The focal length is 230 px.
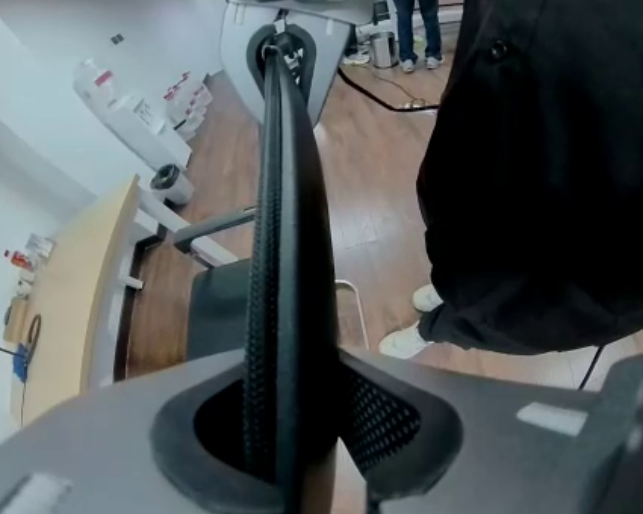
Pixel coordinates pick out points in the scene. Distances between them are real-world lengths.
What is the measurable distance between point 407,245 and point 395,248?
0.061 metres

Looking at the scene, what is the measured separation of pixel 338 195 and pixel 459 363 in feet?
3.360

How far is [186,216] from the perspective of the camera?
1622 millimetres

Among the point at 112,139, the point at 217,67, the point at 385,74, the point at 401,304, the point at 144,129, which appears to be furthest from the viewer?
the point at 217,67

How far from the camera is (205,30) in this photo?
2.915m

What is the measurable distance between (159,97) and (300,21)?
3126mm

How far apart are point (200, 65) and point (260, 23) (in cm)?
468.9

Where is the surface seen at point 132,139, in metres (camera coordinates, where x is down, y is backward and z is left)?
(-1.002, -1.435, 1.648)

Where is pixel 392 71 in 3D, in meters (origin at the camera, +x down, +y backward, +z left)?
(-1.670, -1.657, -0.692)

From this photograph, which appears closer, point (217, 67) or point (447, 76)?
point (447, 76)

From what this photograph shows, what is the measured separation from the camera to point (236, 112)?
2126mm

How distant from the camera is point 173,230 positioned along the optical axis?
33.81 inches

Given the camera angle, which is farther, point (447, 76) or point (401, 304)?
point (447, 76)

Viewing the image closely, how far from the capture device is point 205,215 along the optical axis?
156.5 cm

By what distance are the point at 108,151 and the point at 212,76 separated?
3.333 meters

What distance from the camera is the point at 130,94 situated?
48.25 inches

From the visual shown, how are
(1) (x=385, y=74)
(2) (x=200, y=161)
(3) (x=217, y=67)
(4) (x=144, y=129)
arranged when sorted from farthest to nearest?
(3) (x=217, y=67) → (2) (x=200, y=161) → (1) (x=385, y=74) → (4) (x=144, y=129)

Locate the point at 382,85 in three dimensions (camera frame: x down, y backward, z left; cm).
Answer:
(-144.3, -160.1, -54.8)

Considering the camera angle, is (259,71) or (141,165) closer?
(259,71)

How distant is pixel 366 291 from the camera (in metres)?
1.052

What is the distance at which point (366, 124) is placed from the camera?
145.1 centimetres

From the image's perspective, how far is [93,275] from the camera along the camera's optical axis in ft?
1.547

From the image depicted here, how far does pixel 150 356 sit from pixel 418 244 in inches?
69.59
